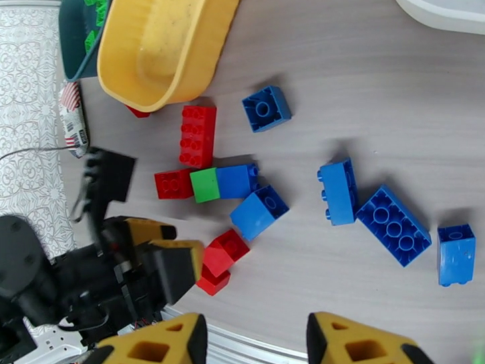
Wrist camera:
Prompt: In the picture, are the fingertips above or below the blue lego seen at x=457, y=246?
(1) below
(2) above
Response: 1

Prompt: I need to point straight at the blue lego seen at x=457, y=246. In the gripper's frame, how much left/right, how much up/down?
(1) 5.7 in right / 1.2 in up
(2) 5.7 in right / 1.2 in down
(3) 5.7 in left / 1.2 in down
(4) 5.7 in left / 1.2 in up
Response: 2

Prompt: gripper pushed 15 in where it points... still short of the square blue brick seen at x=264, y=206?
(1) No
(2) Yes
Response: 1

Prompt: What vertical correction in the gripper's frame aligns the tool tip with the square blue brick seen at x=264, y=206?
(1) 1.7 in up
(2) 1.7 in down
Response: 2

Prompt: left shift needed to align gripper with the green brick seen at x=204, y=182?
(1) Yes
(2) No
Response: 1

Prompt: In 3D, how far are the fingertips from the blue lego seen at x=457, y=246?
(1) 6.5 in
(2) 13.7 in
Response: 1

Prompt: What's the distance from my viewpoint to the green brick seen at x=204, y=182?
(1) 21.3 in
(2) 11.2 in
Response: 2

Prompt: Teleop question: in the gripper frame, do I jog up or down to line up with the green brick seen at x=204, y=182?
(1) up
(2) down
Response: 2

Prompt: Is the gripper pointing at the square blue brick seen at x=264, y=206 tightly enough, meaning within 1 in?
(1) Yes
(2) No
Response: 2

